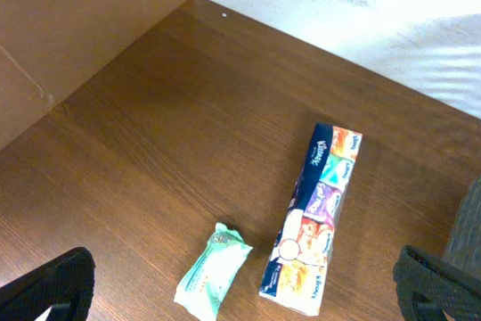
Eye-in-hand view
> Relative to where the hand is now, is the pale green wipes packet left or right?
left
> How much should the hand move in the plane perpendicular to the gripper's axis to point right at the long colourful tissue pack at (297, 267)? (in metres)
right: 0.051m and down: 0.201m
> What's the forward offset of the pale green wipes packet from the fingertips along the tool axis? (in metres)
0.193m
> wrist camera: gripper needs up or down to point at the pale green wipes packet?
down
